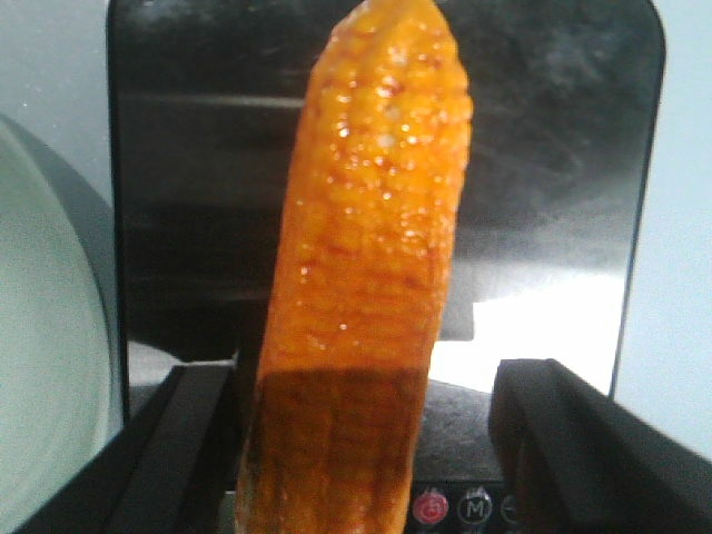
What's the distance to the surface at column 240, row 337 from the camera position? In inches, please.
The estimated depth of the surface at column 240, row 337 from the camera is 5.8 in.
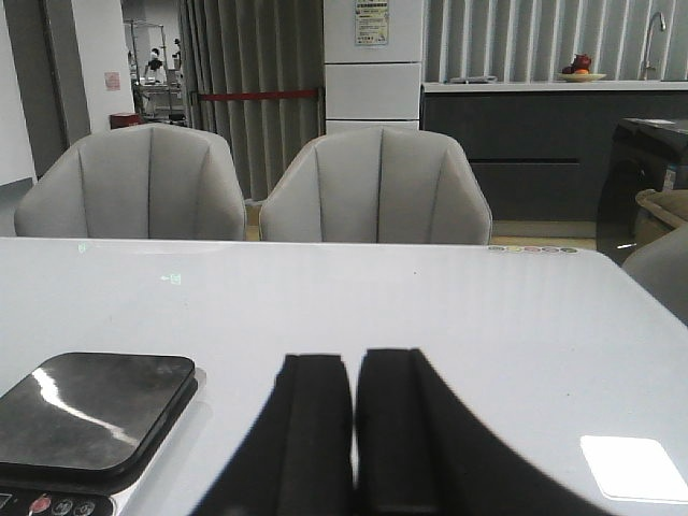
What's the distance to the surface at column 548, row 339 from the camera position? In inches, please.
The estimated depth of the surface at column 548, row 339 from the camera is 22.8 in.
